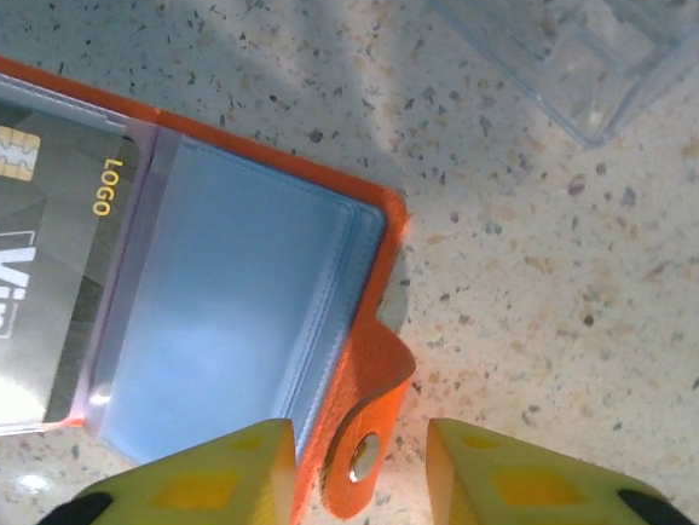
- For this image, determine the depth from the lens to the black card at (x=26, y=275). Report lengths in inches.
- 4.8 inches
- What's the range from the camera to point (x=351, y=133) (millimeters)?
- 118 millimeters
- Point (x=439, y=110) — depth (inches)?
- 4.3 inches
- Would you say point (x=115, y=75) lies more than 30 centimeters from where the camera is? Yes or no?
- No
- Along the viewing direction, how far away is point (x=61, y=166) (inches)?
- 4.5 inches
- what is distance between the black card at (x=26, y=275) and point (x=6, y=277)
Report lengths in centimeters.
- 0.4 centimeters
